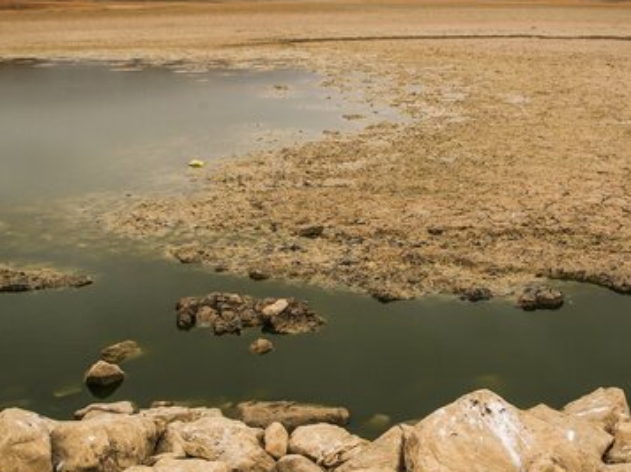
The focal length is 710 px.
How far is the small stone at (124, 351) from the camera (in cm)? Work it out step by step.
Endpoints: (100, 359), (140, 345)
Actual span ≈ 36.3 cm
Span in the image = √((140 − 100)² + (359 − 345)²) = 42 px
Distance from the camera = focal length × actual span ÷ span in the image = 710 × 36.3 ÷ 42 = 613.6 cm
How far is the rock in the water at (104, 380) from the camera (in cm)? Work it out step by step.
Endpoints: (83, 379), (125, 379)
Actual span ≈ 32.8 cm
Span in the image = 125 − 83 = 42 px
Distance from the camera = focal length × actual span ÷ span in the image = 710 × 32.8 ÷ 42 = 554.5 cm
